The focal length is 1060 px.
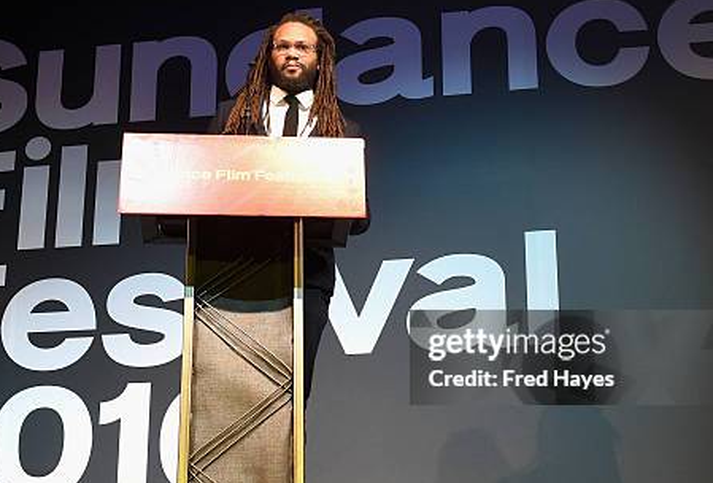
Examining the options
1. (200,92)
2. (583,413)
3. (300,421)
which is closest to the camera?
(300,421)

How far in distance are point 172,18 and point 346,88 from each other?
88 cm

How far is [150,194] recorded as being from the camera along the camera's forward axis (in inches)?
87.6

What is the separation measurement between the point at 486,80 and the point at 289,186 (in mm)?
2220

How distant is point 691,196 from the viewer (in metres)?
4.01

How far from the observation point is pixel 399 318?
4.08 meters

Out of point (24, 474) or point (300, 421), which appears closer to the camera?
point (300, 421)

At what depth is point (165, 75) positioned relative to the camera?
4.60 meters

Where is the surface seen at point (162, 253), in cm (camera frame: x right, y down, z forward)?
(-79, 5, 430)

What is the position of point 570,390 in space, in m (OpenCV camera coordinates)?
(0.78, 0.54, 3.86)

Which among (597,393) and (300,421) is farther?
(597,393)

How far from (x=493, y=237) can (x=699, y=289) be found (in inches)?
30.7

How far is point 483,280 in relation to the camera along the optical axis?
408cm

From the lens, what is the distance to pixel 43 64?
15.4ft

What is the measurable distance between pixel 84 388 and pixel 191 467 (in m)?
1.97

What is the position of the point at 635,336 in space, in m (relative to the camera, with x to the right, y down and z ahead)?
(1.02, 0.35, 3.90)

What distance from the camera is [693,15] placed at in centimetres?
421

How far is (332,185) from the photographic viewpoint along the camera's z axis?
89.3 inches

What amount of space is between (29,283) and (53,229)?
252 millimetres

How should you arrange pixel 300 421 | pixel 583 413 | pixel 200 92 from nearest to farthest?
pixel 300 421, pixel 583 413, pixel 200 92

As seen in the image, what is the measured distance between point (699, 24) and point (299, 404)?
2.63m

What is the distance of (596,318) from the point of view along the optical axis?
3953 millimetres
